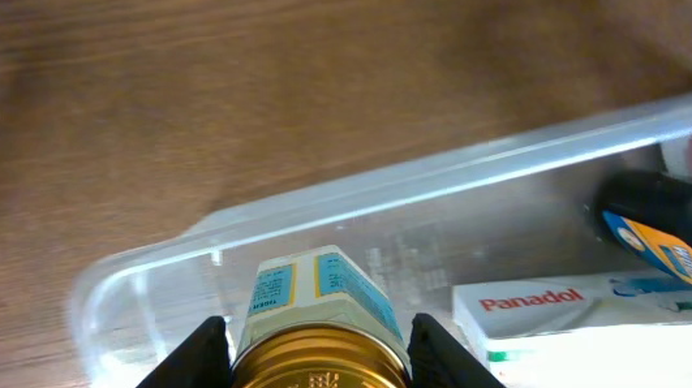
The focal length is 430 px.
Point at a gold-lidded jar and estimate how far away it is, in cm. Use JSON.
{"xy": [319, 374], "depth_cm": 7.0}
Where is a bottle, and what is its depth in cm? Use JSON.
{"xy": [667, 215], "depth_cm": 17.3}
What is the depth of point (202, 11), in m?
0.212
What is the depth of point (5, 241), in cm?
23.6
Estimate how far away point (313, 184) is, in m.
0.226
